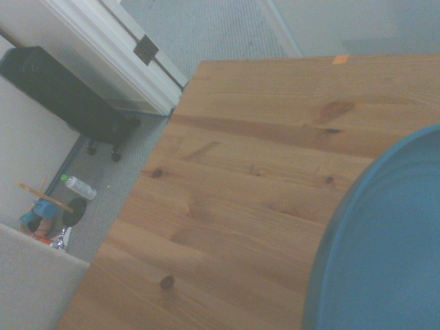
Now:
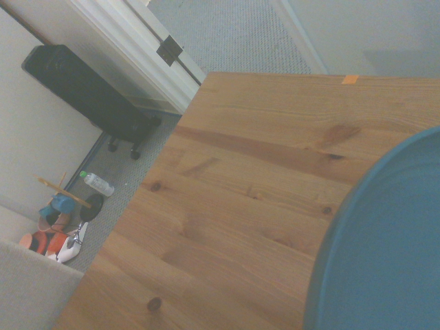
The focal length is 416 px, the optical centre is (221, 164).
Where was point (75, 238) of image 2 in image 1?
[60, 243]
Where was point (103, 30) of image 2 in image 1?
[80, 31]
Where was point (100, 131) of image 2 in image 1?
[78, 134]
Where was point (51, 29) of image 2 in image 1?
[25, 33]
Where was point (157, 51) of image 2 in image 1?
[133, 51]
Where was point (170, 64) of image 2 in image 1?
[147, 64]
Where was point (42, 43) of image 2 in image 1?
[14, 46]
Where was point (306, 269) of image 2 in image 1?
[315, 233]
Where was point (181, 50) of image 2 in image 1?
[158, 49]
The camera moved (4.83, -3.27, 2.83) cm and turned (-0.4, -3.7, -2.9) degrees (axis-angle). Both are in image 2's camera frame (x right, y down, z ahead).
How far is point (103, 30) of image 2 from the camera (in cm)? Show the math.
Match in image 1: (80, 31)
Lens distortion: small
Corrected for the turn = (80, 31) rotated by (0.4, 3.7, 2.9) degrees = (116, 24)
Disparity in x = 116 − 103 = 13 px
Pixels from centre = 116 − 221 = -105 px
Depth = (focal length × move right − pixels from centre × move ahead) / disparity = (416 × 4.83 − (-105) × 2.83) / 13 = (2009.28 − (-297.15)) / 13 = 2306.43 / 13 = 177.4 cm
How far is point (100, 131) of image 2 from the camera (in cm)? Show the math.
Match in image 1: (78, 134)
Lens distortion: small
Corrected for the turn = (78, 134) rotated by (0.4, 3.7, 2.9) degrees = (109, 125)
Disparity in x = 109 − 100 = 9 px, too small to triangulate
Depth by eye ≈ 257.2 cm
